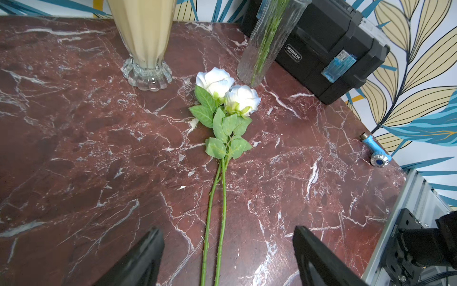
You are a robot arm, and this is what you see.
<question>Lateral offset, tool tip to the rose @ <241, 97>? Roughly is fine. Spell it out.</question>
<answer>Right three centimetres</answer>
<question>Looking at this frame, should the TCP go left to align with the green stem @ <221, 163>?</question>
<answer>Yes</answer>
<question>To get the rose @ <241, 97> straight ahead of the gripper, up or down in its camera view?</question>
<answer>Up</answer>
